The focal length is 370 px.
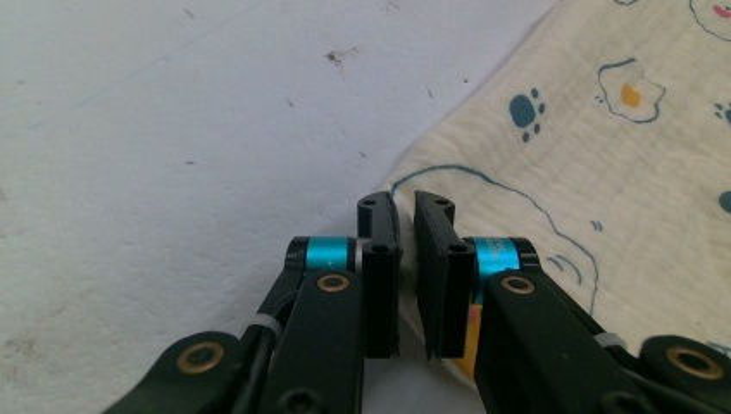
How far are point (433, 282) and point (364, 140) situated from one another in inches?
2.49

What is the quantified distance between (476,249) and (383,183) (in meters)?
0.042

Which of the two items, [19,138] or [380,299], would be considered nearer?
[380,299]

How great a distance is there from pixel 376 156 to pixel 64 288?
9.6cm

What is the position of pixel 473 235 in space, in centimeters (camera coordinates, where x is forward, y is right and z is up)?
(10.0, 2.9, -0.8)

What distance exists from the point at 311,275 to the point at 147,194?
68 mm

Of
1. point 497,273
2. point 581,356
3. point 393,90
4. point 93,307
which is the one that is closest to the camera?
point 581,356

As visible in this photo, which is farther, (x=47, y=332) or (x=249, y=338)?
(x=47, y=332)

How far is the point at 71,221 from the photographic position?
0.104 meters

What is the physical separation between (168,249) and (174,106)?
0.167 ft

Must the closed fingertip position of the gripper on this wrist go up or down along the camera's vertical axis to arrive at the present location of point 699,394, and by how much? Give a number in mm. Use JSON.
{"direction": "down", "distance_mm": 19}

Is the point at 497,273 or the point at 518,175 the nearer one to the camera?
the point at 497,273

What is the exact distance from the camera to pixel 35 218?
103mm

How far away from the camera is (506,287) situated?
0.070 meters

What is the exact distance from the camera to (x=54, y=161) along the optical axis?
4.36 inches

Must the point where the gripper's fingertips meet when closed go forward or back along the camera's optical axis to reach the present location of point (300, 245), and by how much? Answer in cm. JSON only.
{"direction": "back", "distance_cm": 3.0}

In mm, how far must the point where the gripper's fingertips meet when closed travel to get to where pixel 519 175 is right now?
41

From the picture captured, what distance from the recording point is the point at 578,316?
67mm

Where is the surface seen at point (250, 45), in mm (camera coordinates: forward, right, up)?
(141, -43, 61)

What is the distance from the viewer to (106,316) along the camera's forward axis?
0.095 metres

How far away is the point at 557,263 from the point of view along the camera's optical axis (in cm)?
10.0

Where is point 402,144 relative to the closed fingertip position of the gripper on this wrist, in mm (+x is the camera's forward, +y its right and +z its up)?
(17, 3, 28)

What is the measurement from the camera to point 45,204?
10.5cm

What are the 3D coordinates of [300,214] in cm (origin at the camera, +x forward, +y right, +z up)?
(11.4, -1.9, -0.3)

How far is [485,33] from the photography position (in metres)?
0.162

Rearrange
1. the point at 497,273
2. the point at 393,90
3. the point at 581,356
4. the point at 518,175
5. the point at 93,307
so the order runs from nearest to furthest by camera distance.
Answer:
the point at 581,356, the point at 497,273, the point at 93,307, the point at 518,175, the point at 393,90

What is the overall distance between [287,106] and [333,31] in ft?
0.139
